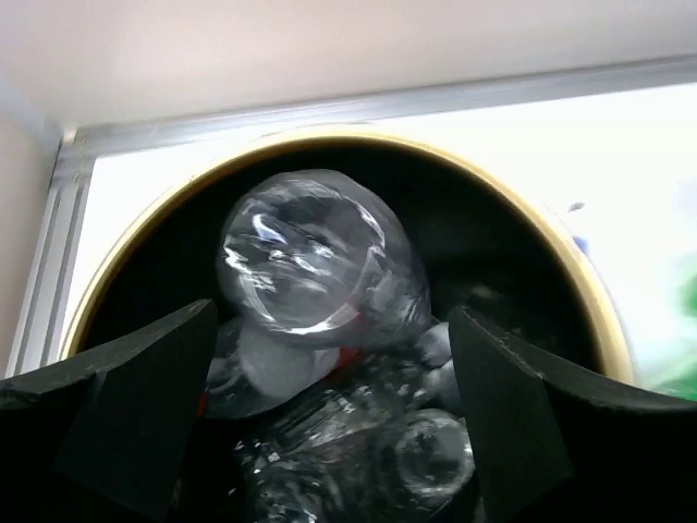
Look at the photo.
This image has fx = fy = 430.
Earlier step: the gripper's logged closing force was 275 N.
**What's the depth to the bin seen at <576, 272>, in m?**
0.171

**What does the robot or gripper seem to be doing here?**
It seems to be picking up or dropping clear plastic bottles at a round container.

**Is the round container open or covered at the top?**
Open at the top

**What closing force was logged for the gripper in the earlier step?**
The logged closing force was 275 N.

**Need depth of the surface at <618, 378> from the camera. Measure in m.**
0.151

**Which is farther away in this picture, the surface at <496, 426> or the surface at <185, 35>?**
surface at <185, 35>

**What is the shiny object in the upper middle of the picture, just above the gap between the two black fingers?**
It is a clear plastic bottle, seen from its rounded end.

